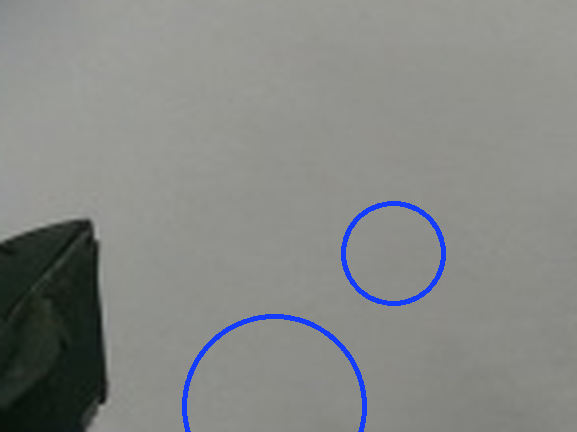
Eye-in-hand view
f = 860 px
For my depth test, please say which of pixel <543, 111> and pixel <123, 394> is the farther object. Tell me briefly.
Pixel <543, 111>, it's more distant.
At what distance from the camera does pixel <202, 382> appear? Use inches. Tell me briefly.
I'd estimate 6.9 in.
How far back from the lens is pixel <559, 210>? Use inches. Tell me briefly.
It's 7.5 in away.
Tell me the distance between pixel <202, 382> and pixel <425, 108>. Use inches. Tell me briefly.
My estimate is 3.4 in.
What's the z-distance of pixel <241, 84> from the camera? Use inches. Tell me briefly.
Somewhere near 8.5 in.
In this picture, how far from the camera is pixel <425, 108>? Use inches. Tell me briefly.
It's about 8.2 in away.
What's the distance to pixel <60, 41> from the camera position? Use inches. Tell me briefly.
Looks like 8.9 in.
